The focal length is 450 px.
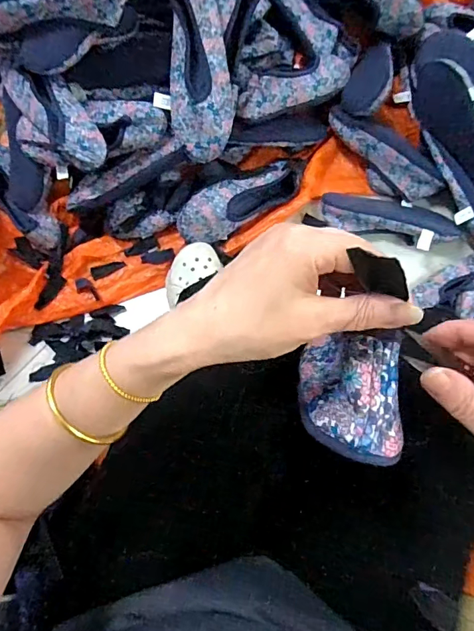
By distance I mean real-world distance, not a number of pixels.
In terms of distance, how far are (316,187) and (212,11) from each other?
0.340 m

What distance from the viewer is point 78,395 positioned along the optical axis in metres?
0.262

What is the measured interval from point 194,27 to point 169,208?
11.65 inches

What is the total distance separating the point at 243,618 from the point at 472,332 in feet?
0.899

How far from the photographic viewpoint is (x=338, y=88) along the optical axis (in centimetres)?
87.7

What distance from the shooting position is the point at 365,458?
26.2 cm

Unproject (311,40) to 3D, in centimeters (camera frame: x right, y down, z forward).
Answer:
(14.1, -52.0, 87.3)

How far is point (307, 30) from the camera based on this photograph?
87.3 centimetres

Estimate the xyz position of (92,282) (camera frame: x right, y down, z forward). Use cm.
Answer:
(-26.9, -6.1, 84.6)

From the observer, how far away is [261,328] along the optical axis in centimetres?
23.3

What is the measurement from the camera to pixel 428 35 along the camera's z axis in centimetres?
87.7

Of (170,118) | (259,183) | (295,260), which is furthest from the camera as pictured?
(259,183)

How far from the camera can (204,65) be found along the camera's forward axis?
0.728 m

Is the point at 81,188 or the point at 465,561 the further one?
the point at 81,188

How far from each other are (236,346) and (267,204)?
65.2 centimetres

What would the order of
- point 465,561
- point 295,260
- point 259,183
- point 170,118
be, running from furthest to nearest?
point 259,183, point 170,118, point 465,561, point 295,260

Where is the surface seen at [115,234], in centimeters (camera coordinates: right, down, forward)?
(-23.0, -15.2, 86.4)

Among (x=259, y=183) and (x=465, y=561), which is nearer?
(x=465, y=561)

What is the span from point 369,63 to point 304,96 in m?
0.166

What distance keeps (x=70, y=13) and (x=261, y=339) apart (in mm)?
686

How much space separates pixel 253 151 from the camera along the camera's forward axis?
0.965 meters

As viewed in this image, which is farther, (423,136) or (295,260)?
(423,136)

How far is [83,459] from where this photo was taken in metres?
0.304
